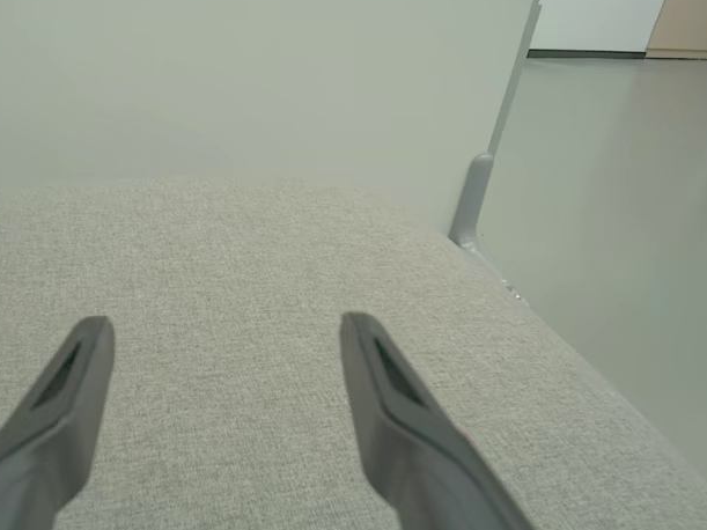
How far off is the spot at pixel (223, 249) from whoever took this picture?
Somewhere near 0.367 m.
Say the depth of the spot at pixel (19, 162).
Estimated at 0.699 m.
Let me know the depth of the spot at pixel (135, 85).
The camera is 0.724 m from the spot at pixel (135, 85).
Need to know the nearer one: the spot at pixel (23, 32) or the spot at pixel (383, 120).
Closer: the spot at pixel (23, 32)
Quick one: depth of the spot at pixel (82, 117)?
Somewhere near 0.712 m.
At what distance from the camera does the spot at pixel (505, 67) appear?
Depth: 0.975 m.
